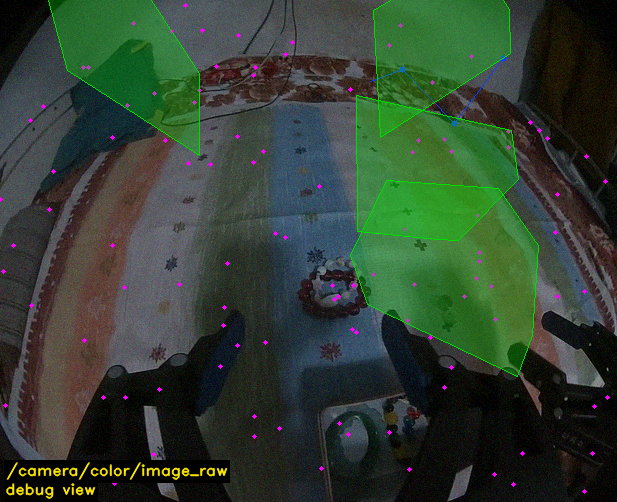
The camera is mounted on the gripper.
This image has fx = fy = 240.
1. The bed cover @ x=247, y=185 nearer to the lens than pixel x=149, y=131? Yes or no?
Yes
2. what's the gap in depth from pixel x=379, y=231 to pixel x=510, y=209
7.0 cm
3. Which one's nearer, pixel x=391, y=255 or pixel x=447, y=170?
Pixel x=391, y=255
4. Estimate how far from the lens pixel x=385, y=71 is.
64.3 cm
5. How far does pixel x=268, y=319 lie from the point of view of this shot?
24.5 cm
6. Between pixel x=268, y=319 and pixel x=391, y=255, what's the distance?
17.2 cm
